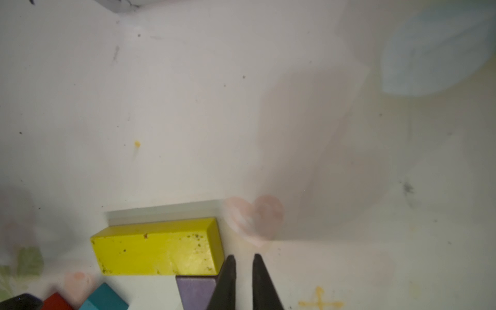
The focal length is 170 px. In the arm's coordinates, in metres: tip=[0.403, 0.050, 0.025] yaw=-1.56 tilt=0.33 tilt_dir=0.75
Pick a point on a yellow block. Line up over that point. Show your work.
Yellow block: pixel (176, 247)
Where the gripper would land: (250, 239)
Gap right in the image ≈ -0.043 m
Gap up in the image ≈ -0.002 m
Image right, in the arm's axes = (cos(yaw), sin(yaw)) = (cos(-1.56), sin(-1.56)) = (0.011, -1.000)
Image up, in the arm's axes = (-sin(yaw), cos(yaw)) = (1.000, 0.011)
Move = gap right × image right + gap up × image up = -0.043 × (0.011, -1.000) + (-0.002) × (1.000, 0.011) = (-0.002, 0.043) m
Goal = tip + move = (0.403, 0.050) + (-0.002, 0.043) = (0.401, 0.093) m
Length of the move = √((-0.002)² + 0.043²) = 0.043 m
Lined up before the move (within 0.02 m)? 0.043 ≥ 0.02, so no
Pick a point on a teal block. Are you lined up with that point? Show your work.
Teal block: pixel (104, 299)
Where the gripper would land: (250, 239)
Gap right in the image ≈ -0.118 m
Gap up in the image ≈ -0.065 m
Image right, in the arm's axes = (cos(yaw), sin(yaw)) = (cos(-1.56), sin(-1.56)) = (0.011, -1.000)
Image up, in the arm's axes = (-sin(yaw), cos(yaw)) = (1.000, 0.011)
Move = gap right × image right + gap up × image up = -0.118 × (0.011, -1.000) + (-0.065) × (1.000, 0.011) = (-0.066, 0.117) m
Goal = tip + move = (0.403, 0.050) + (-0.066, 0.117) = (0.337, 0.167) m
Length of the move = √((-0.066)² + 0.117²) = 0.134 m
Lined up (within 0.02 m)? 0.134 ≥ 0.02, so no
